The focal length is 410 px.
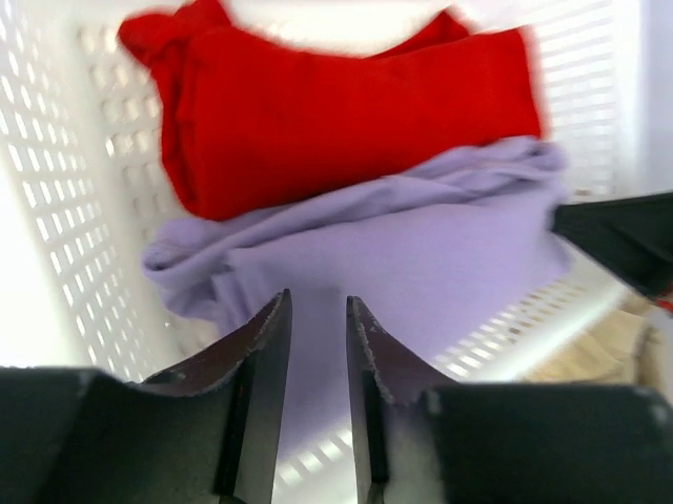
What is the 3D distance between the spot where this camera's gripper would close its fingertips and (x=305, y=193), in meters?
0.07

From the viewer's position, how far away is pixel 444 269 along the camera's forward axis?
0.654ft

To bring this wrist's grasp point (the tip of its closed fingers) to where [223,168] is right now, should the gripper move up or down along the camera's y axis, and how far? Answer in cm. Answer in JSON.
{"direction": "up", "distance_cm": 5.5}

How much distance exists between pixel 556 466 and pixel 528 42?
0.31 m

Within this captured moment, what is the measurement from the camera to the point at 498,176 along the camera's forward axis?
230 mm

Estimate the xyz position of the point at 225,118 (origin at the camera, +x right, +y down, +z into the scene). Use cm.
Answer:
(-4.7, -5.9, 17.7)

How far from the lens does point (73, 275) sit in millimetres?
130

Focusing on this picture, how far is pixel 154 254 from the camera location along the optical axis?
6.74 inches

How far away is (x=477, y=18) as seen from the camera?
30.9 cm

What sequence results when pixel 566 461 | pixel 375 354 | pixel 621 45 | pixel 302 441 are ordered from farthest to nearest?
pixel 621 45 → pixel 302 441 → pixel 375 354 → pixel 566 461

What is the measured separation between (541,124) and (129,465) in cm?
31.6

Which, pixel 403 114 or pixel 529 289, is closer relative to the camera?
pixel 403 114

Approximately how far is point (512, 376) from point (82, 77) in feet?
0.88

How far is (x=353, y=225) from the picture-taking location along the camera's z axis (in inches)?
7.42

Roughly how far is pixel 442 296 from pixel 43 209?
0.534 feet

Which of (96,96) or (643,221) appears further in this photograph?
(643,221)

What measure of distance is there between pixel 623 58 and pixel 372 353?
28.9 centimetres

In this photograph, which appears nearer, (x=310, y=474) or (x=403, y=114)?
(x=310, y=474)

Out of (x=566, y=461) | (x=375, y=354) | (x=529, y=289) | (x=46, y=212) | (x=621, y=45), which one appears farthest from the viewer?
(x=621, y=45)

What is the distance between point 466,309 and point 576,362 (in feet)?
0.87

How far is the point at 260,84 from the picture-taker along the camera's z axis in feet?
0.60

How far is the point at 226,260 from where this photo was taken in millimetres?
165

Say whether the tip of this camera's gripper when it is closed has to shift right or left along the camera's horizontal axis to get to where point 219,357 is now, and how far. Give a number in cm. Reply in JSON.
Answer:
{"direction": "left", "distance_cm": 1.9}

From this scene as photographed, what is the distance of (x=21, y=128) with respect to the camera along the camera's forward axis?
119 millimetres

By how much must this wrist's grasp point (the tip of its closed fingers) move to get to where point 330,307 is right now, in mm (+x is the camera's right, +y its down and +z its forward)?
(4, 4, 23)

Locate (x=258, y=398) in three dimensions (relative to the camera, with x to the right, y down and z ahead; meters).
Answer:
(-0.012, 0.023, 0.066)

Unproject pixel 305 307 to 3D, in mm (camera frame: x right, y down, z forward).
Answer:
(-12, 21, 168)
